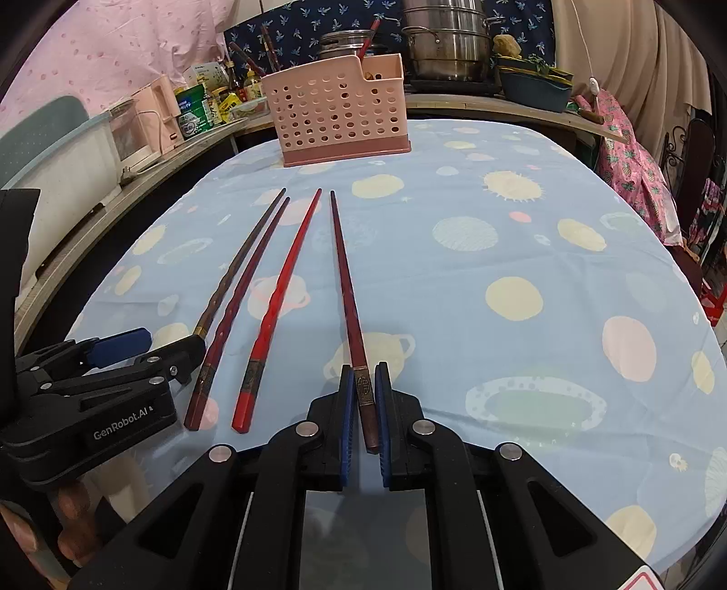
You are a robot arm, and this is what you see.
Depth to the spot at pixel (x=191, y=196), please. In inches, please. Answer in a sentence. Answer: The distance from the camera to the spot at pixel (x=191, y=196) is 14.8 in.
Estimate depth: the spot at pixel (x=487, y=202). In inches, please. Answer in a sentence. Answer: The distance from the camera to the spot at pixel (x=487, y=202) is 8.6 in.
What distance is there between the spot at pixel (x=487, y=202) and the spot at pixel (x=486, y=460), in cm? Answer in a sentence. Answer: The estimated distance from the spot at pixel (x=486, y=460) to the spot at pixel (x=487, y=202) is 21.5 cm.
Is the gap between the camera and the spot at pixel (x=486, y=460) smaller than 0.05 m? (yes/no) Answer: no
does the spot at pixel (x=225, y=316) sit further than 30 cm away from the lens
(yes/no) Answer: no
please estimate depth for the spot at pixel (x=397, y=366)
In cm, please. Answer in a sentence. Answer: From the viewpoint of this photo, the spot at pixel (x=397, y=366) is 13.0 cm away.
